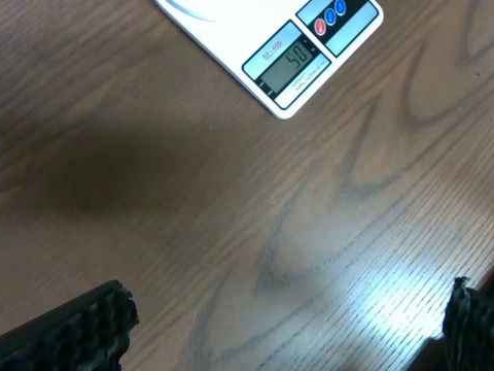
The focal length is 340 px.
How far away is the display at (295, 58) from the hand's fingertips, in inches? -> ~10.3 inches
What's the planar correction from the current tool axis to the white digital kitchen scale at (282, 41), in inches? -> 0.4 inches left; 2.2 inches up
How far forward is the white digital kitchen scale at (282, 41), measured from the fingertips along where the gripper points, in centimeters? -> ~26.2 centimeters
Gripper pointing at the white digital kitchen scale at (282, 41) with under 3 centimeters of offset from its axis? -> no
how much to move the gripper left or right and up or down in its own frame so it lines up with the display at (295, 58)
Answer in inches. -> 0.1 inches right; 1.7 inches up
